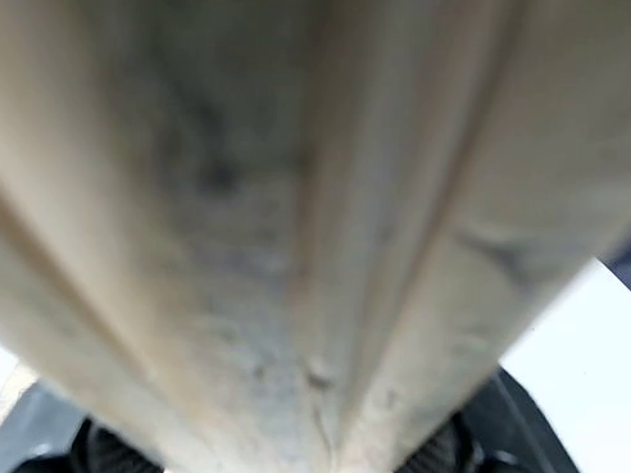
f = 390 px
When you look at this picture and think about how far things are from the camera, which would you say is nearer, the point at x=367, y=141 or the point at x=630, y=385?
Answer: The point at x=367, y=141.
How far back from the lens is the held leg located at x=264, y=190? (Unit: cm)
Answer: 3.9 cm.
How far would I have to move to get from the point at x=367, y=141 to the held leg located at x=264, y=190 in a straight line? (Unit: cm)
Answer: 1.1 cm.
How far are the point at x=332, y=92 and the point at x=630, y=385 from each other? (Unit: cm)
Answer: 20.0 cm.
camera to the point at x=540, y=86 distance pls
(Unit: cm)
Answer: 3.7 cm.
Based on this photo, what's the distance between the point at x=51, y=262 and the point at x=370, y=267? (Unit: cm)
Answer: 3.7 cm.
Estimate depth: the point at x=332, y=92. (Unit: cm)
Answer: 3.5 cm.
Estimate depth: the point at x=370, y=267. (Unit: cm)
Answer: 4.4 cm.
